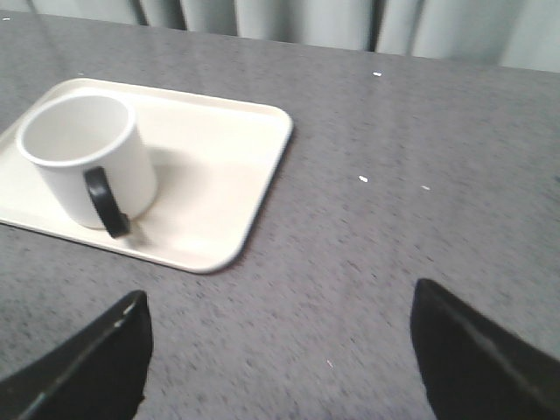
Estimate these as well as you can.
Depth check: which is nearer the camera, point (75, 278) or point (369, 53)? Point (75, 278).
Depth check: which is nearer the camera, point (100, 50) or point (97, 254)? Point (97, 254).
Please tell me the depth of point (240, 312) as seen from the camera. 334 mm.
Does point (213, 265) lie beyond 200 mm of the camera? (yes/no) Yes.
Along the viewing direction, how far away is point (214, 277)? 356 mm.
